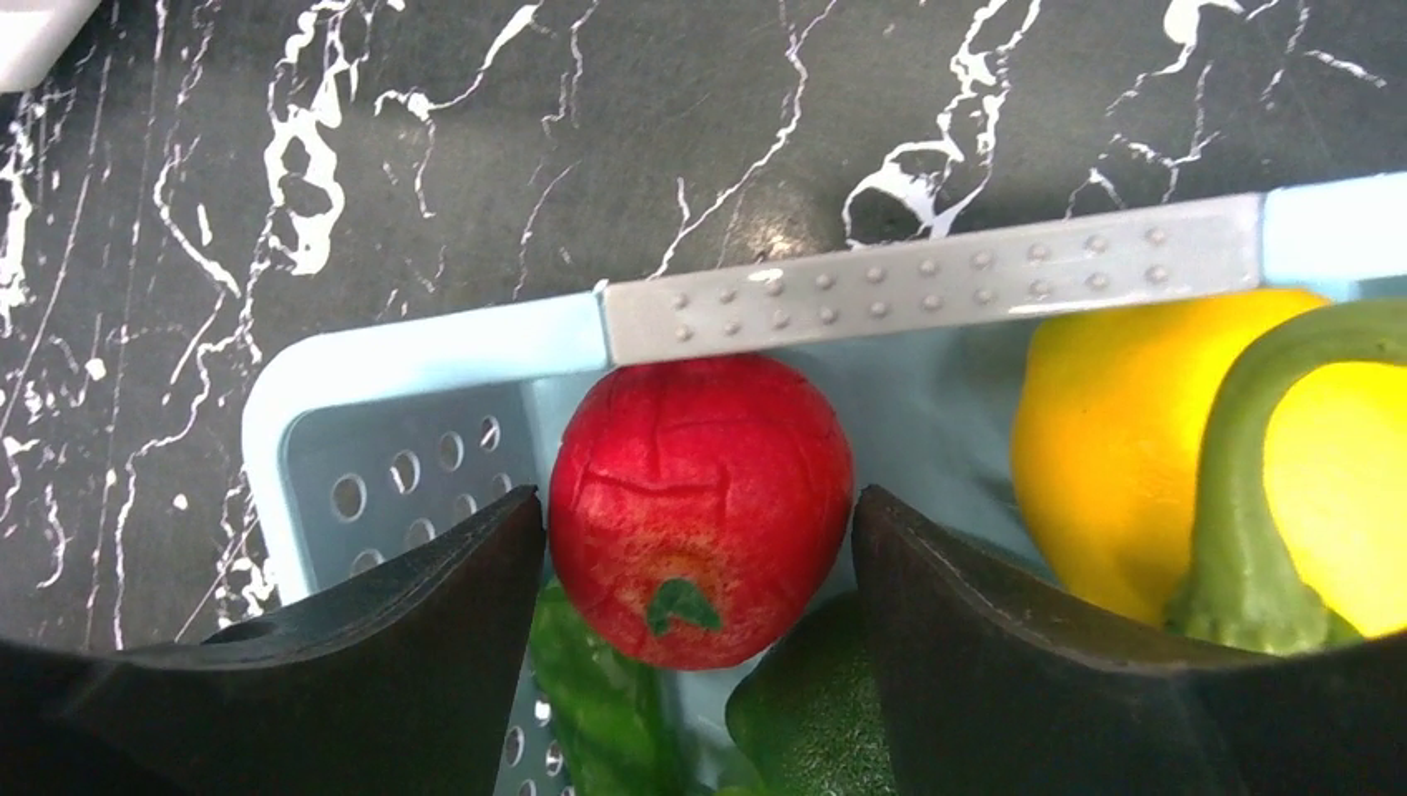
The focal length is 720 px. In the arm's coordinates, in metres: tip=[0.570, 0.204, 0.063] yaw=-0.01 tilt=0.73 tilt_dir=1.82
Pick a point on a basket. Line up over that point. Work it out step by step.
Basket: at (394, 435)
Spot straight below the gripper: (695, 497)
Gap right in the image ~ -0.056 m
Gap up in the image ~ 0.014 m
Image right, in the arm's axes = (cos(yaw), sin(yaw)) = (cos(-0.01), sin(-0.01)) = (1.000, -0.010)
Image up, in the arm's axes = (-sin(yaw), cos(yaw)) = (0.010, 1.000)
Move = gap right * image right + gap up * image up = -0.056 * (1.000, -0.010) + 0.014 * (0.010, 1.000) = (-0.056, 0.015) m
New position = tip + move = (0.570, 0.204) + (-0.056, 0.015) = (0.514, 0.219) m
Length of the move = sqrt((-0.056)**2 + 0.015**2) = 0.058 m
Already lined up (within 0.02 m)? 0.058 >= 0.02, so no
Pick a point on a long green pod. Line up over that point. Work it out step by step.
Long green pod: at (1243, 606)
Spot straight below the gripper: (695, 497)
Gap right in the image ~ 0.087 m
Gap up in the image ~ -0.002 m
Image right, in the arm's axes = (cos(yaw), sin(yaw)) = (cos(-0.01), sin(-0.01)) = (1.000, -0.010)
Image up, in the arm's axes = (-sin(yaw), cos(yaw)) = (0.010, 1.000)
Move = gap right * image right + gap up * image up = 0.087 * (1.000, -0.010) + (-0.002) * (0.010, 1.000) = (0.087, -0.003) m
New position = tip + move = (0.570, 0.204) + (0.087, -0.003) = (0.657, 0.201) m
Length of the move = sqrt(0.087**2 + (-0.003)**2) = 0.087 m
Already lined up (within 0.02 m)? 0.087 >= 0.02, so no
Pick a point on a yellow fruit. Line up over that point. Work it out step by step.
Yellow fruit: at (1125, 365)
Spot straight below the gripper: (695, 497)
Gap right in the image ~ 0.076 m
Gap up in the image ~ 0.030 m
Image right, in the arm's axes = (cos(yaw), sin(yaw)) = (cos(-0.01), sin(-0.01)) = (1.000, -0.010)
Image up, in the arm's axes = (-sin(yaw), cos(yaw)) = (0.010, 1.000)
Move = gap right * image right + gap up * image up = 0.076 * (1.000, -0.010) + 0.030 * (0.010, 1.000) = (0.076, 0.029) m
New position = tip + move = (0.570, 0.204) + (0.076, 0.029) = (0.646, 0.233) m
Length of the move = sqrt(0.076**2 + 0.029**2) = 0.081 m
Already lined up (within 0.02 m)? 0.081 >= 0.02, so no
